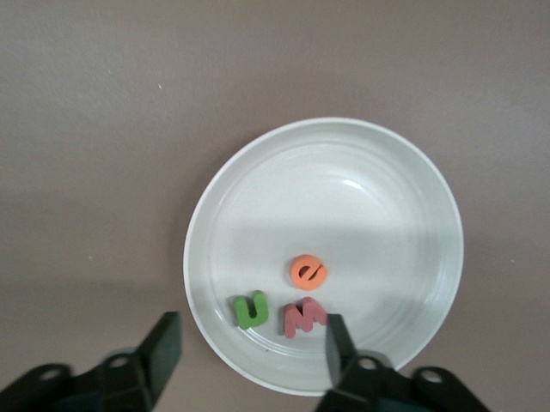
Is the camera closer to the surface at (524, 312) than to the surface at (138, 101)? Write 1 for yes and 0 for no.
0
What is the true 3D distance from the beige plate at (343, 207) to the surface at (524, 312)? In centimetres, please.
18.9
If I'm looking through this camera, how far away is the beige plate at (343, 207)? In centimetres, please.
24.5
